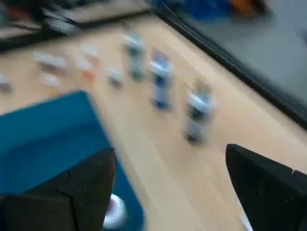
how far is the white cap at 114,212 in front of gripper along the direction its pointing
11.7 cm.
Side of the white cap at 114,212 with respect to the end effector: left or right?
Left.
